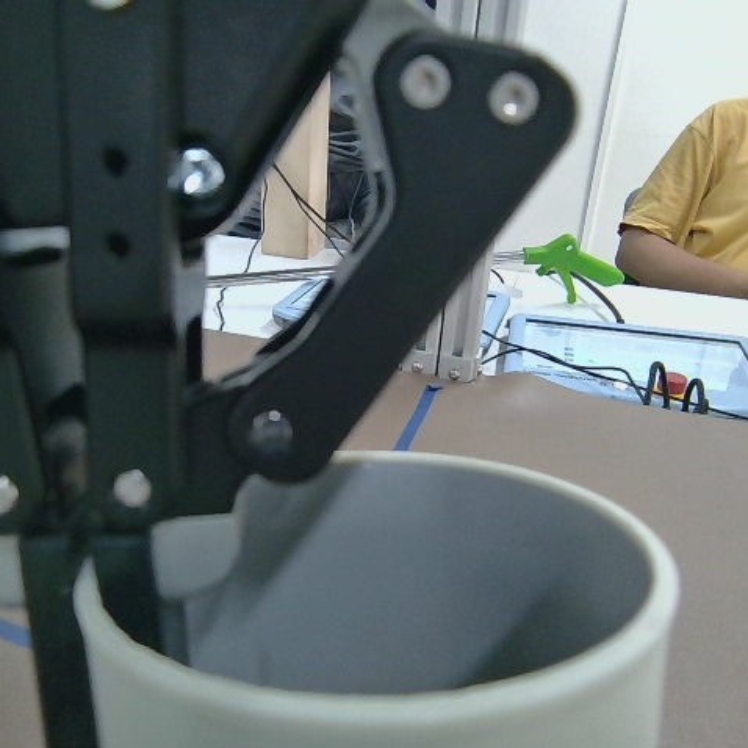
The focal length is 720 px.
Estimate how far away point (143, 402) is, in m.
0.095
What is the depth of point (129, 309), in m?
0.090
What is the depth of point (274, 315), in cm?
100.5
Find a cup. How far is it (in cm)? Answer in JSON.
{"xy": [396, 601], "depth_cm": 14.2}
